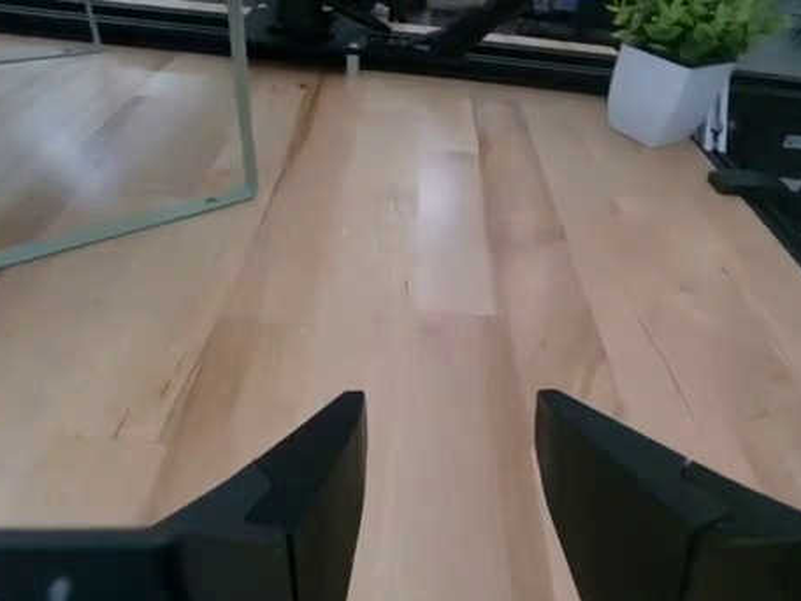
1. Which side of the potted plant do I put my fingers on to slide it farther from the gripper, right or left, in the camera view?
left
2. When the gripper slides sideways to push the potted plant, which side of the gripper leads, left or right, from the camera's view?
right
